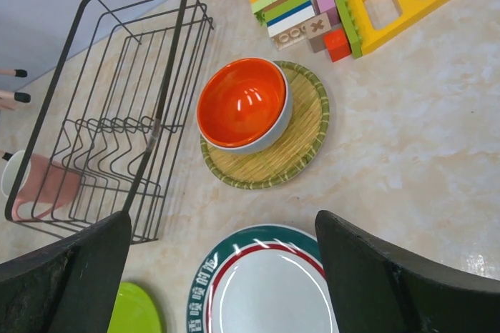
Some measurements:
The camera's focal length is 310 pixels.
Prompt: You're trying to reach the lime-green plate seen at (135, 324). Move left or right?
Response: left

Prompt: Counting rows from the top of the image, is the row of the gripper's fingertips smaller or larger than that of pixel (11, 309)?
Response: smaller

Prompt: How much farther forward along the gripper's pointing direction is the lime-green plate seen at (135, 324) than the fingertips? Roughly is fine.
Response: 3 centimeters

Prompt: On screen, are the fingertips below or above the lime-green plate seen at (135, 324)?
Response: above

